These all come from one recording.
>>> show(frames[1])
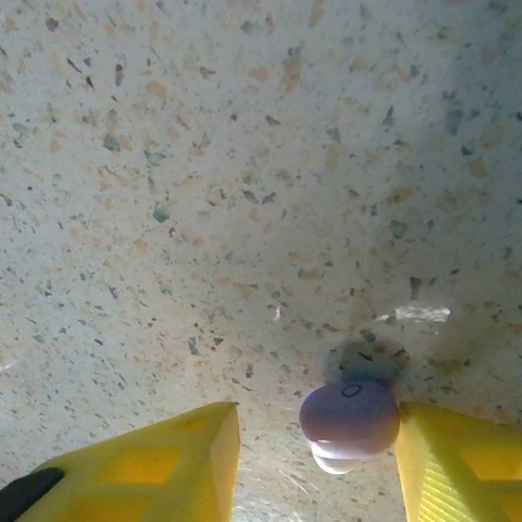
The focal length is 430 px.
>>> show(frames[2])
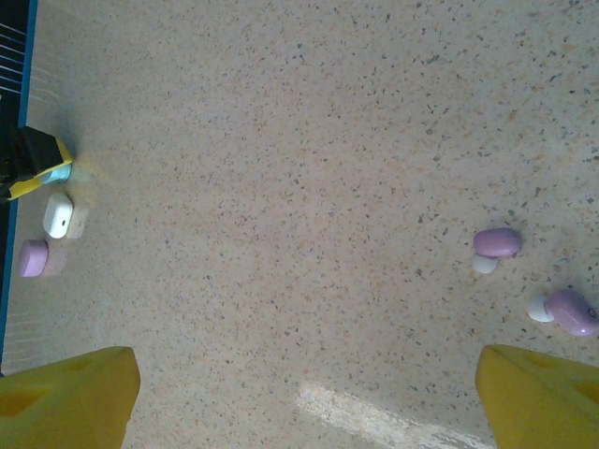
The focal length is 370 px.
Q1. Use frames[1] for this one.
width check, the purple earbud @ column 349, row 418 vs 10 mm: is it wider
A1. yep

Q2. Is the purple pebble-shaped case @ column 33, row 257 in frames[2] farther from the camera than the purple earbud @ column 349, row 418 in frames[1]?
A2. yep

